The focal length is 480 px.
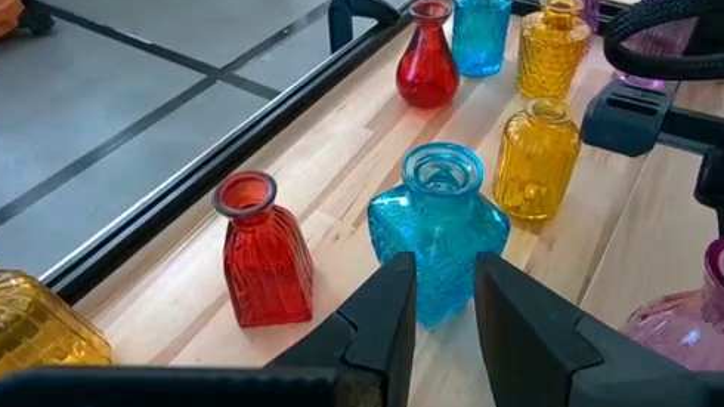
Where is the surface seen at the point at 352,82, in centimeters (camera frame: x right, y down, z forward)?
(-1.0, -14.1, 55.7)

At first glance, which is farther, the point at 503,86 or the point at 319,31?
the point at 319,31

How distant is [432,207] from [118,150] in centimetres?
186.1

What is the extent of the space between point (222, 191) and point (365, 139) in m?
0.22

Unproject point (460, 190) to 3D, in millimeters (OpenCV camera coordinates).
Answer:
(54, -7, 256)

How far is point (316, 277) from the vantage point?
1.227 feet

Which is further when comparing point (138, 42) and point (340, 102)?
point (138, 42)

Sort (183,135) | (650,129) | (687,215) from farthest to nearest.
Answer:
(183,135) > (687,215) > (650,129)

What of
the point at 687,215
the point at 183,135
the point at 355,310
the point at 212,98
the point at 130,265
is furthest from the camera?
the point at 212,98

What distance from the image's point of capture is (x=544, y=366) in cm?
6.5

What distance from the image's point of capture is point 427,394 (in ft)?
1.00

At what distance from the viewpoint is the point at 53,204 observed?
168.0 centimetres

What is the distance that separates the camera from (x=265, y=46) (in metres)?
2.35

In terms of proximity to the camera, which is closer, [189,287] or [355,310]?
[355,310]

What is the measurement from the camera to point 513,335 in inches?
2.99

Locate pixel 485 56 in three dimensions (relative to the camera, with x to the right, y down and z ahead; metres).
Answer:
(0.144, -0.170, 0.539)

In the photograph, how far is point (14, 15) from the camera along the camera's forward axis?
241.2 centimetres

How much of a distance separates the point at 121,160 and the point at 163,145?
5.83 inches

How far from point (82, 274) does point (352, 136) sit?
25.7cm

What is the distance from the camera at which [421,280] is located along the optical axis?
0.29 metres

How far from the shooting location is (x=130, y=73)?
223.1 cm

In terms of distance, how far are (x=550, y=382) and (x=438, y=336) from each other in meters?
0.28

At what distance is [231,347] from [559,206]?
28.7 cm
